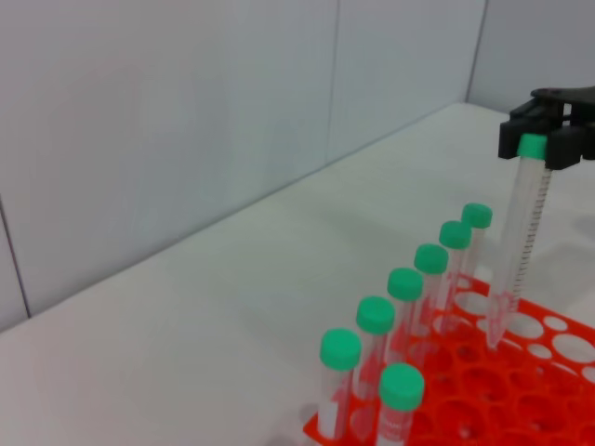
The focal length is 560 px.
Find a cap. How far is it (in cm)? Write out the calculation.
Location: (402, 381)
Edge pixels: (398, 410), (405, 363)
Apparent size = √((405 − 398)² + (410 − 363)²) = 48 px
Real size ≈ 2.2 cm
Distance from the camera = focal length × real size ÷ apparent size = 560 × 2.2 ÷ 48 = 25.7 cm
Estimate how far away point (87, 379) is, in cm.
41.4
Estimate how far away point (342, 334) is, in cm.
29.6
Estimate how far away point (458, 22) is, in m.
0.840
